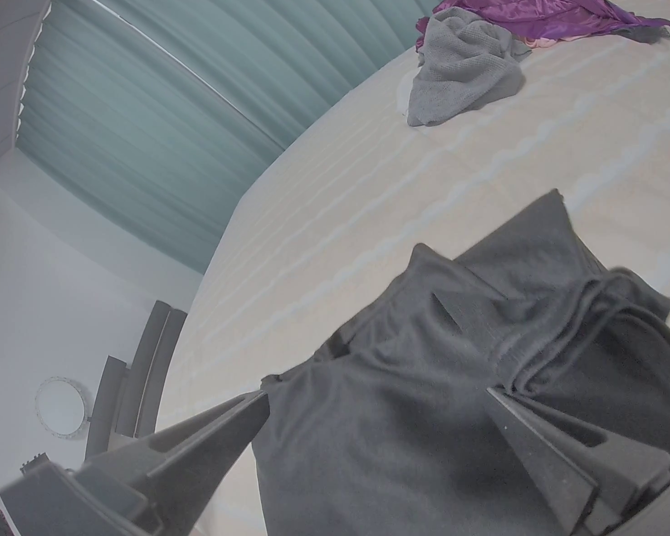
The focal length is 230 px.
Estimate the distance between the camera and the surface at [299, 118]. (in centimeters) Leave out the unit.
135.4
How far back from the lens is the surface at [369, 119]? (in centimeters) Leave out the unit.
48.9
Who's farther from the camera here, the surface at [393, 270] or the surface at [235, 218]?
surface at [235, 218]
